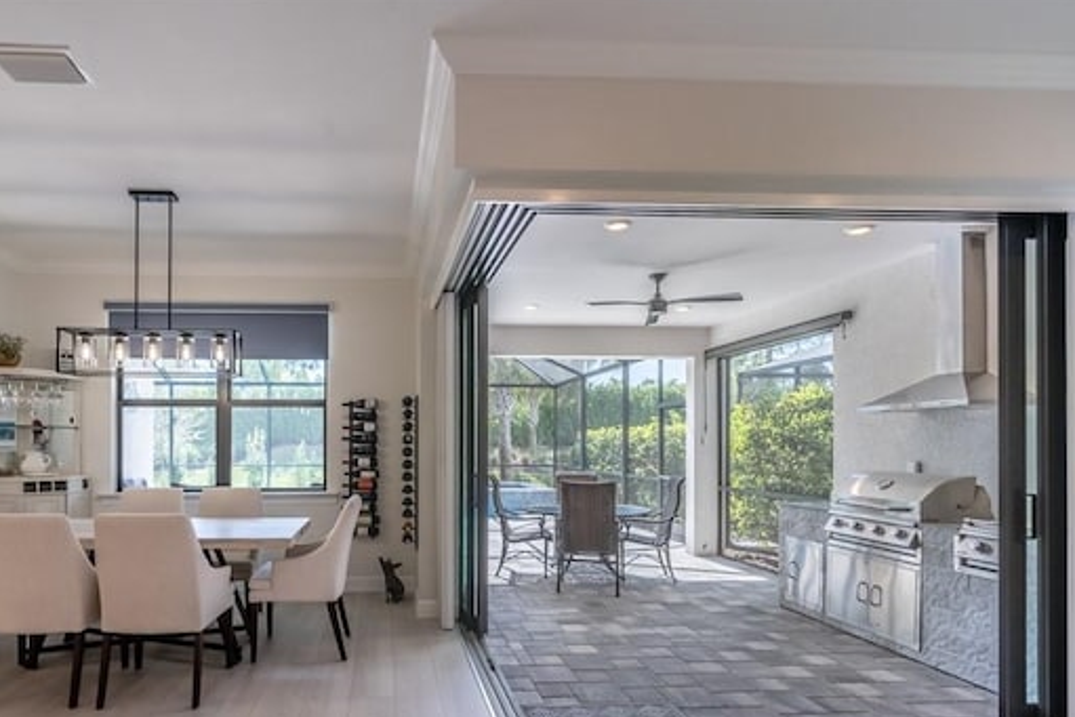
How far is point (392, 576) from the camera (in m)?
5.387
